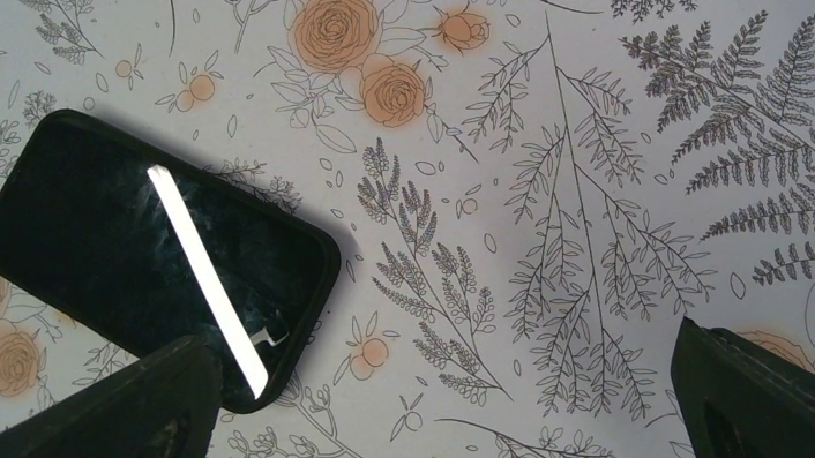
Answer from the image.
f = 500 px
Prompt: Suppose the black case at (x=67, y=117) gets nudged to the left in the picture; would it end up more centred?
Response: No

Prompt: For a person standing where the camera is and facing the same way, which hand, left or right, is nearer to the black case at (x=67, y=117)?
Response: Left

